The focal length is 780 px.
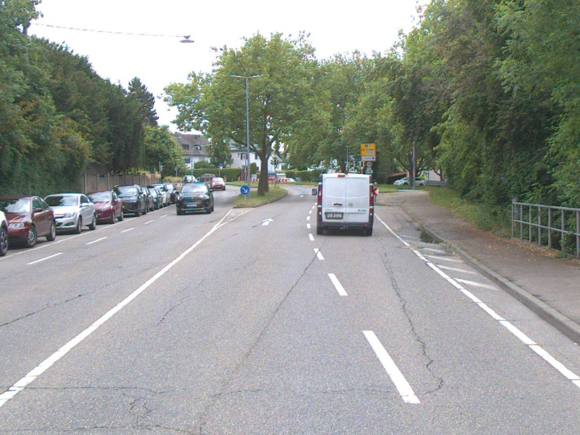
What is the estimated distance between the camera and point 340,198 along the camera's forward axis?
2456 centimetres

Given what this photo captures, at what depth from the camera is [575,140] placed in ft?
54.1

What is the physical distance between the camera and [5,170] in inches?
1154

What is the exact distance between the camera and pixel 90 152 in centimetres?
4012

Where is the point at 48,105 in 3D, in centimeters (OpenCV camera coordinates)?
(-986, -438, 3265)

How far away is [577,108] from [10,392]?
12.9m

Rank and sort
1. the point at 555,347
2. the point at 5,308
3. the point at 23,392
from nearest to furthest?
1. the point at 23,392
2. the point at 555,347
3. the point at 5,308

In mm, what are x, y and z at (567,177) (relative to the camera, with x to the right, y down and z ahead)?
(6109, -839, 16959)

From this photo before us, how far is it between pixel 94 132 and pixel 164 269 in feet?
102

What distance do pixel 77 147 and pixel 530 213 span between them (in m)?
25.2

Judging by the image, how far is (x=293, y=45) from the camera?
66609 mm

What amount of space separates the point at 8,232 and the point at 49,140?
14394 millimetres

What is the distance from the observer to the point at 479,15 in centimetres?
2064

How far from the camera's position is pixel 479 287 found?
12.7 m

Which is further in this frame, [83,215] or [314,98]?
[314,98]

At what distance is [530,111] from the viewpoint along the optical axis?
21967mm

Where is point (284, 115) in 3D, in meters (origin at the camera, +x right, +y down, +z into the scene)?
(-0.44, -7.59, 61.39)

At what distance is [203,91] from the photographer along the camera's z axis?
205 feet

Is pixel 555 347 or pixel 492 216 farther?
pixel 492 216

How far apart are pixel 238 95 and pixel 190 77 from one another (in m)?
5.46

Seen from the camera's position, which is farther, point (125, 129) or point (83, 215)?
point (125, 129)

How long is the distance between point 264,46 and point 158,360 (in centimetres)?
5649

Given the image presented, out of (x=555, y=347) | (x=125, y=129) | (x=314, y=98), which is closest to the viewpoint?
(x=555, y=347)
